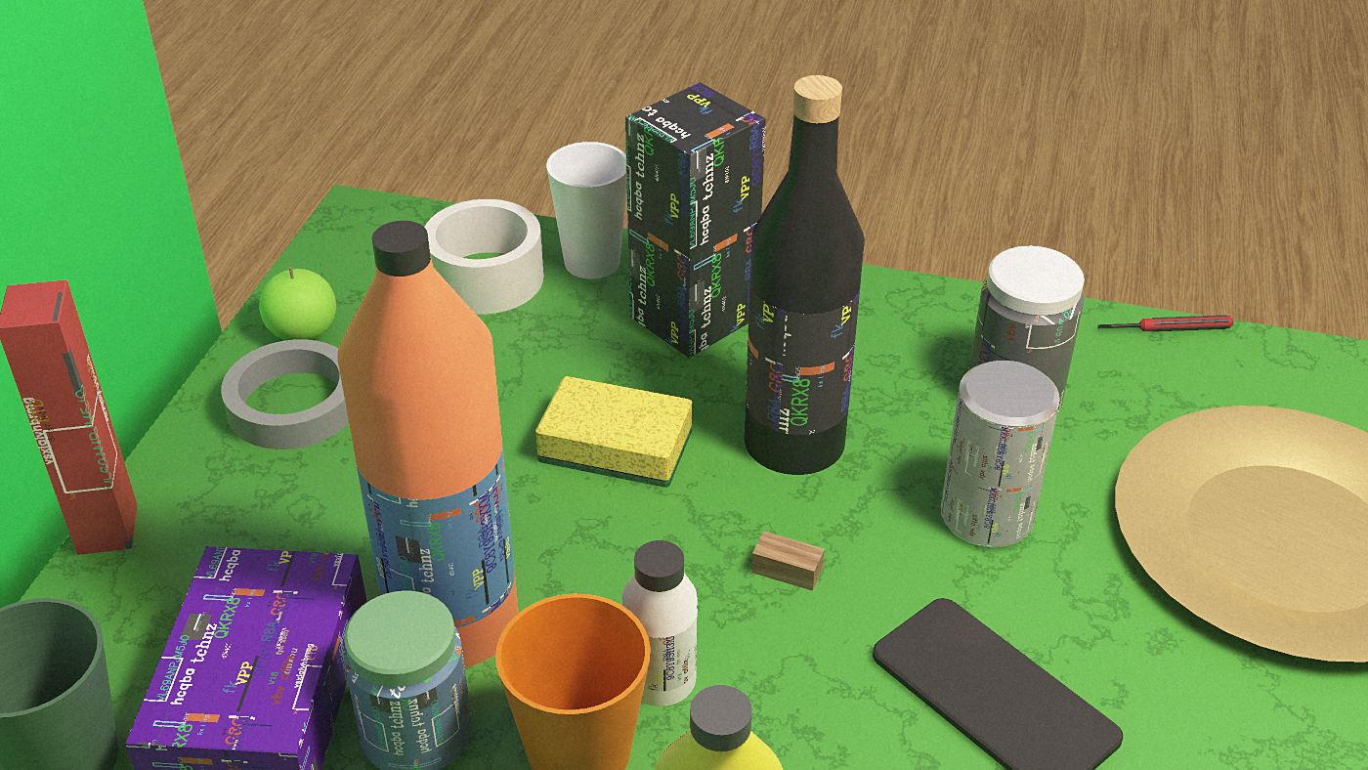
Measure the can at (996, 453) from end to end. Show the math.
Real size: about 13.2 cm
Endpoints: (979, 544), (1015, 361)
Size in the image = sqrt((1015 - 979)^2 + (544 - 361)^2) = 187 px
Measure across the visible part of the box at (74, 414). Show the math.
Real size: about 4.8 cm
Endpoints: (33, 428), (105, 405)
Size in the image = sqrt((105 - 33)^2 + (428 - 405)^2) = 76 px
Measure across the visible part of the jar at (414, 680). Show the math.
Real size: about 6.6 cm
Endpoints: (350, 689), (464, 674)
Size in the image = sqrt((464 - 350)^2 + (689 - 674)^2) = 115 px
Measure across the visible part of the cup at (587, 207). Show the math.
Real size: about 11.4 cm
Endpoints: (586, 142), (590, 278)
Size in the image = sqrt((590 - 586)^2 + (278 - 142)^2) = 136 px
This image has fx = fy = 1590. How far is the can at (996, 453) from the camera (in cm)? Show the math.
Distance from the camera = focal length * real size / size in the image = 1590 * 13.2 / 187 = 112.2 cm
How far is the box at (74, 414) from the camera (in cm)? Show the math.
Distance from the camera = focal length * real size / size in the image = 1590 * 4.8 / 76 = 100.4 cm
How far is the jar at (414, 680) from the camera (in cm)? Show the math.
Distance from the camera = focal length * real size / size in the image = 1590 * 6.6 / 115 = 91.3 cm
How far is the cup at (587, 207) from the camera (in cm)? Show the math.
Distance from the camera = focal length * real size / size in the image = 1590 * 11.4 / 136 = 133.3 cm
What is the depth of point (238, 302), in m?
2.861
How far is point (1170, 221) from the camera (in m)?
3.065
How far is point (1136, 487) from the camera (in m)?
1.134
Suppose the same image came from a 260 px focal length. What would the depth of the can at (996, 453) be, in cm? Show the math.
Distance from the camera = focal length * real size / size in the image = 260 * 13.2 / 187 = 18.4 cm
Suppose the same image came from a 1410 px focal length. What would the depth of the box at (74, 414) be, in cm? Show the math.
Distance from the camera = focal length * real size / size in the image = 1410 * 4.8 / 76 = 89.1 cm
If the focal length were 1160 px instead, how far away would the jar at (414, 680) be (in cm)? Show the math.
Distance from the camera = focal length * real size / size in the image = 1160 * 6.6 / 115 = 66.6 cm
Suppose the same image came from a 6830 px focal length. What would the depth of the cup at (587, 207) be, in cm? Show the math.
Distance from the camera = focal length * real size / size in the image = 6830 * 11.4 / 136 = 572.5 cm
